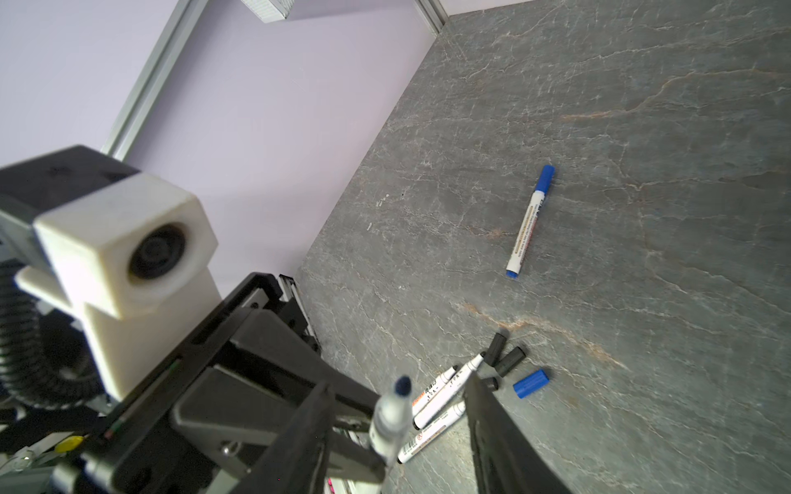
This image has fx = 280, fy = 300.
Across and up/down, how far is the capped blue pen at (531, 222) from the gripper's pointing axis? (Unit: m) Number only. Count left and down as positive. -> -0.162, 0.049
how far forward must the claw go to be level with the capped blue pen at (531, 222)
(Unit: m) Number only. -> 0.243
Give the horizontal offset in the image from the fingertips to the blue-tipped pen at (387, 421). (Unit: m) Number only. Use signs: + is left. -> 0.003
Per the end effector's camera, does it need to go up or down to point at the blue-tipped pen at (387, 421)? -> down
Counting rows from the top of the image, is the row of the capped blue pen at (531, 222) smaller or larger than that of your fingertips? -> smaller
